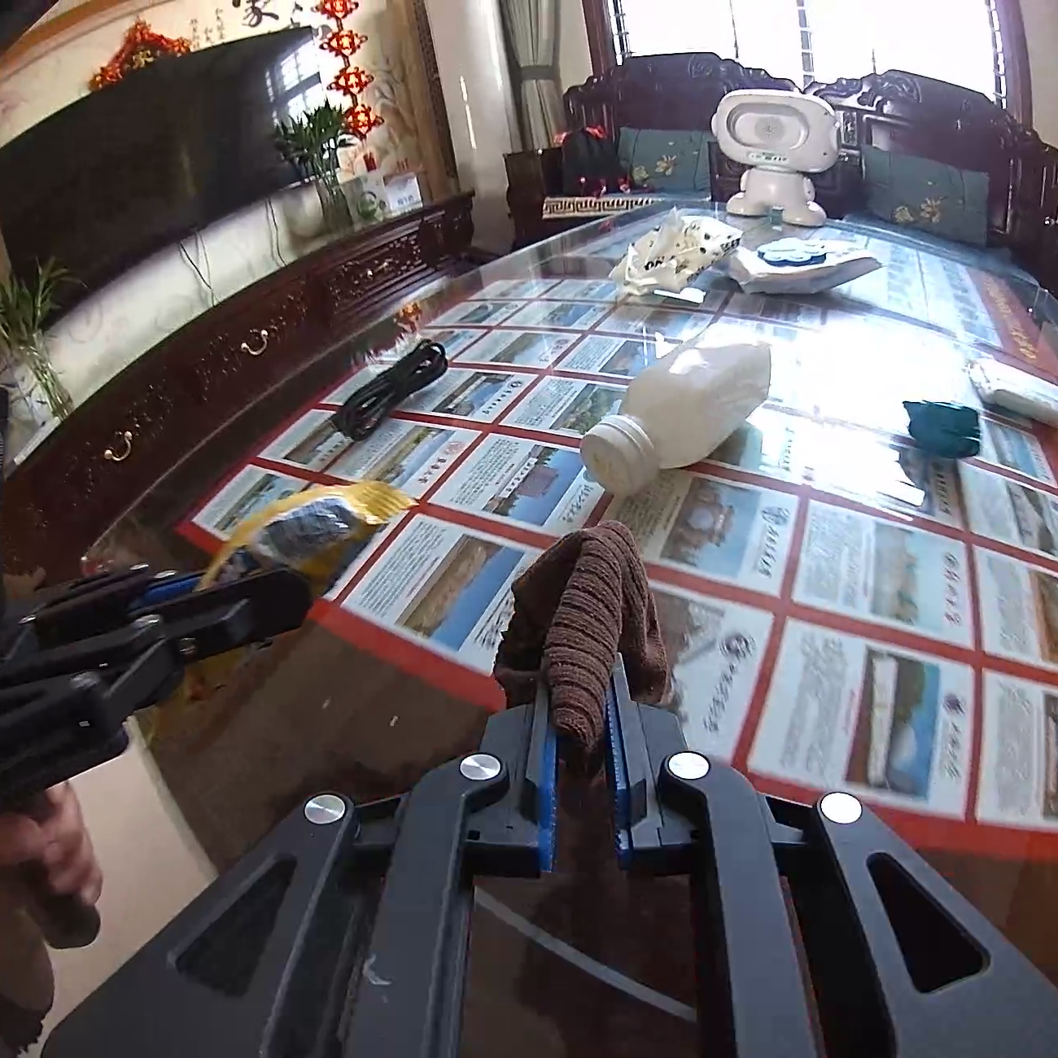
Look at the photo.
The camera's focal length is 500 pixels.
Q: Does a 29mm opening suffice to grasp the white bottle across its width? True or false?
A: false
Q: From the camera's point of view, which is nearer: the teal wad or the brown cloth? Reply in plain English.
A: Comparing the teal wad and the brown cloth, the smaller distance from the camera belongs to the brown cloth.
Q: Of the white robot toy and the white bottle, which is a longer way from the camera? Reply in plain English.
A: Comparing the white bottle and the white robot toy, the more distant object is the white robot toy.
